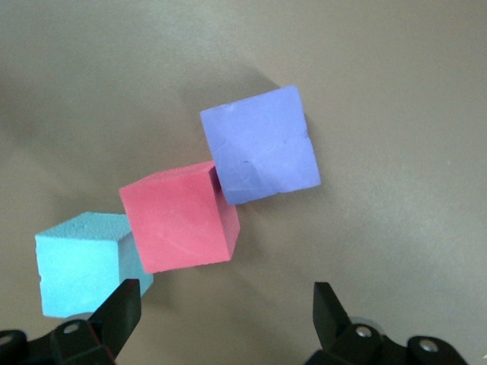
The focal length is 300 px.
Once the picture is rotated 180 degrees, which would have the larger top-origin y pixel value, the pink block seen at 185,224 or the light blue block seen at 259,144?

the light blue block

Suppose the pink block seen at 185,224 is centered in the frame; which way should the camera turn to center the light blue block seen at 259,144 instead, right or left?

right

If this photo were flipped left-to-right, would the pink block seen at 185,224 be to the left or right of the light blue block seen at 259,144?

right

